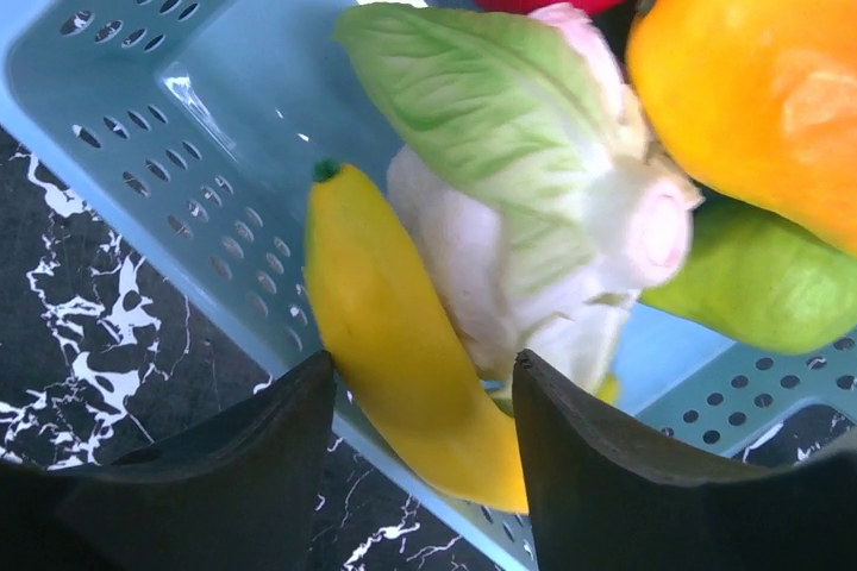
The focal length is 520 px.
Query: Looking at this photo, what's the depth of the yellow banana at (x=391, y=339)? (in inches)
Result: 5.2 inches.
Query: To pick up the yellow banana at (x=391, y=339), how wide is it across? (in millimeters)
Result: 31 millimeters.
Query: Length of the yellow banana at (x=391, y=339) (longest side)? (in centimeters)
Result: 10.0 centimeters.
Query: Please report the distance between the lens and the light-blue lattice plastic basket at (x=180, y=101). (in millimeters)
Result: 181 millimeters.
